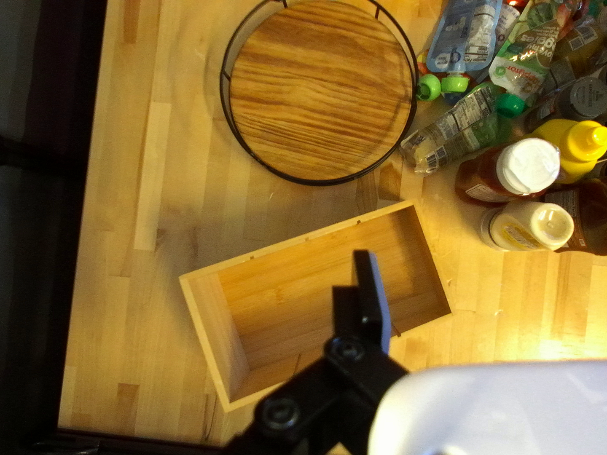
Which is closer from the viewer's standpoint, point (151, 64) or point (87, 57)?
point (151, 64)

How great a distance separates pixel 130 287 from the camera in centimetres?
58.6

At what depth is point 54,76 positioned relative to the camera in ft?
2.487

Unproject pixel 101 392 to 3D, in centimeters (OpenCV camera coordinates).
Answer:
(-26.3, 21.5, 58.3)

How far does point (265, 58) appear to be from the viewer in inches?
22.08

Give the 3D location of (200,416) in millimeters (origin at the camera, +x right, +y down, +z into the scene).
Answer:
(-133, 245, 574)

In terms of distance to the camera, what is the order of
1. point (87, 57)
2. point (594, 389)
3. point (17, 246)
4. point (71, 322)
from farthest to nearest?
point (87, 57) > point (17, 246) > point (71, 322) > point (594, 389)

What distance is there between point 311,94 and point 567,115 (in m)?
0.290

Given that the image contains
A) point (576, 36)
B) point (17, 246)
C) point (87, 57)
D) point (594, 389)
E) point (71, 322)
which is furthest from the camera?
point (87, 57)

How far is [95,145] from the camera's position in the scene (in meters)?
0.596

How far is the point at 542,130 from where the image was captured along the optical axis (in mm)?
473

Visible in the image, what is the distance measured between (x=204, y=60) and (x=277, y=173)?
18.6cm

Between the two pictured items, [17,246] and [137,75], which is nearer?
[137,75]

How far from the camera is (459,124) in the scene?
1.767 ft

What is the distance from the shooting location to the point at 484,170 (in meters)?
0.455

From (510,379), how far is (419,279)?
49.0 centimetres

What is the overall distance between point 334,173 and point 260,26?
0.680 feet

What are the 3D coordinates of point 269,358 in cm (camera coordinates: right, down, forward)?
(-4.3, 16.6, 55.9)

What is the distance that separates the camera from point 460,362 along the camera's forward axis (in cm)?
55.5

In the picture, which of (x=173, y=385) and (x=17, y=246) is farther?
(x=17, y=246)

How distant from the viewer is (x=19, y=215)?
695mm

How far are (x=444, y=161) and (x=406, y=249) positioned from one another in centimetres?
11.8

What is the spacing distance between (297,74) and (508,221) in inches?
12.07
